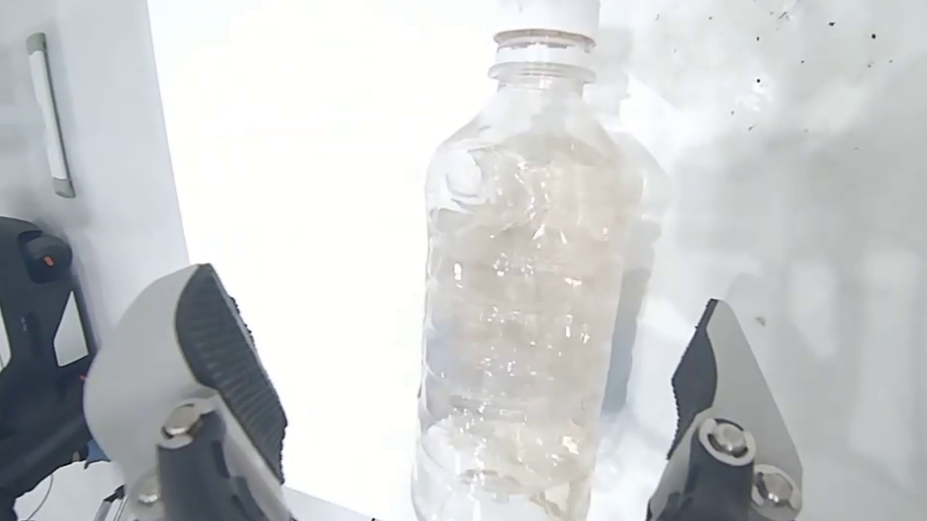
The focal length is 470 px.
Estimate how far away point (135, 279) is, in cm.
134.1
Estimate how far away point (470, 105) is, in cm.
18.4
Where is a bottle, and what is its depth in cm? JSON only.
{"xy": [524, 267], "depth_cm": 13.7}
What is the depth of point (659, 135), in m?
0.159
